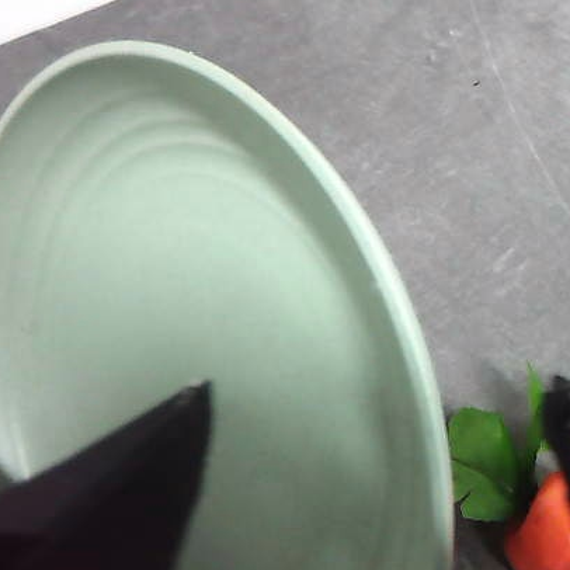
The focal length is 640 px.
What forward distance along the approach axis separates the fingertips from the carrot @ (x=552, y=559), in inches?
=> 2.1 inches
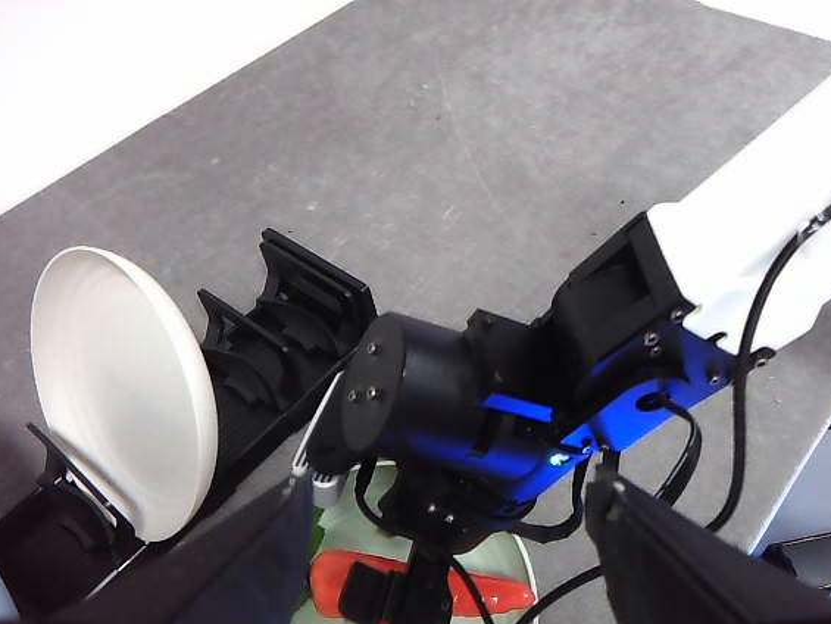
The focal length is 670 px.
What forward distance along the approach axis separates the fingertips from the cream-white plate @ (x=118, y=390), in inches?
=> 12.9 inches
